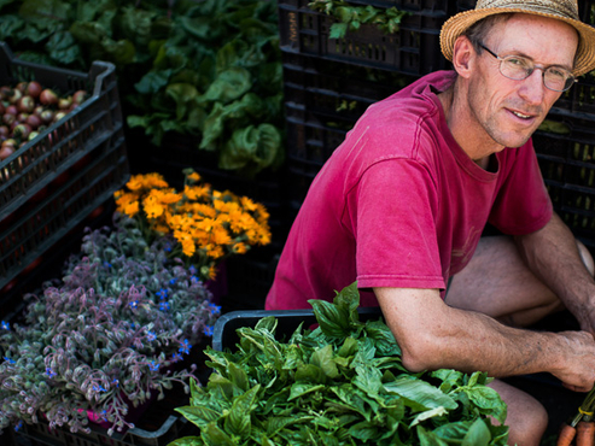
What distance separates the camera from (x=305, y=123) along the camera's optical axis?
3.17m

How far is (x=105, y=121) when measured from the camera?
3109 millimetres

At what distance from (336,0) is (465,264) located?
3.43ft

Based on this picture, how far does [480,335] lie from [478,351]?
41mm

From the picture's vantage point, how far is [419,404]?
165 cm

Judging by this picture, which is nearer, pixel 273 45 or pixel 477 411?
pixel 477 411

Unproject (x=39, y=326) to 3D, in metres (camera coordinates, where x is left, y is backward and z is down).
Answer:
(0.87, -2.67, 0.35)

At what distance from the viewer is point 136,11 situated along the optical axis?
12.5 feet

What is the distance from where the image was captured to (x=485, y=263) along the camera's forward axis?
285cm

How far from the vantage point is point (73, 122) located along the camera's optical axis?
293cm

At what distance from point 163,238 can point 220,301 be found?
21.4 inches

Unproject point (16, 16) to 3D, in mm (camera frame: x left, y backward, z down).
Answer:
(1343, -3809, -989)

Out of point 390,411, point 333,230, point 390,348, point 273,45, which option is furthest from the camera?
point 273,45

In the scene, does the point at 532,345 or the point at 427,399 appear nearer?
the point at 427,399

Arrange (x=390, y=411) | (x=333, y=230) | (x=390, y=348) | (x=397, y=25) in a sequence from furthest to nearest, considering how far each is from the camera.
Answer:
(x=397, y=25)
(x=333, y=230)
(x=390, y=348)
(x=390, y=411)

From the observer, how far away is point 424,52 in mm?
2782

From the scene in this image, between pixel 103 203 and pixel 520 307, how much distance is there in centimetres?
167

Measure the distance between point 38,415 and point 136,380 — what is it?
17.5 inches

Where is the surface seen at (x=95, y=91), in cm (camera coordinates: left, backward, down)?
(77, -303, -50)

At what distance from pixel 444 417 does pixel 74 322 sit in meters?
1.35

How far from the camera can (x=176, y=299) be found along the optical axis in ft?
9.15

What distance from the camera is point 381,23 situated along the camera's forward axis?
2.76 meters

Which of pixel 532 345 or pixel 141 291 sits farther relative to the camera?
pixel 141 291
